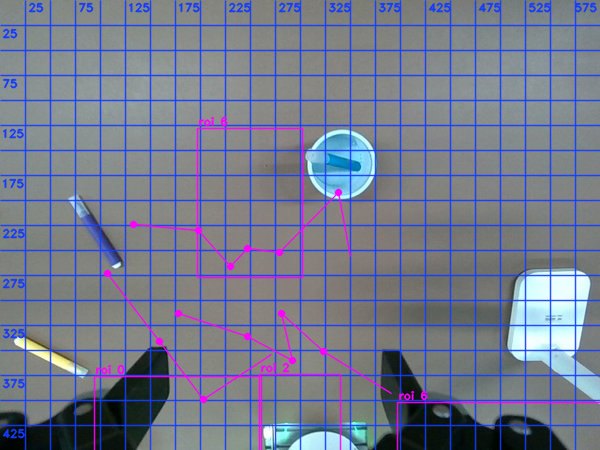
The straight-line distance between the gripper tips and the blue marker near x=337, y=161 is 15.3 inches.
